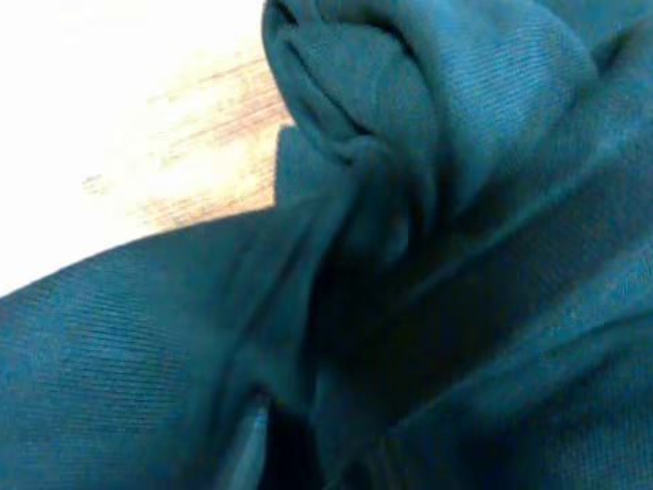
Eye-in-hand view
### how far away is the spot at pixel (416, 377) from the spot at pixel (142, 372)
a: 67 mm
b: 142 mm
a

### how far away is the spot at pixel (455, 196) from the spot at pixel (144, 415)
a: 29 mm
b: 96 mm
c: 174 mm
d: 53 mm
b

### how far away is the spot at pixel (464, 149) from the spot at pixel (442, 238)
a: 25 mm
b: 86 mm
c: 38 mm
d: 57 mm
a

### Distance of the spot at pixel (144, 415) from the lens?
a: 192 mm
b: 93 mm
b

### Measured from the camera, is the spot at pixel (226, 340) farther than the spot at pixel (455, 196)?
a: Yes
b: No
b

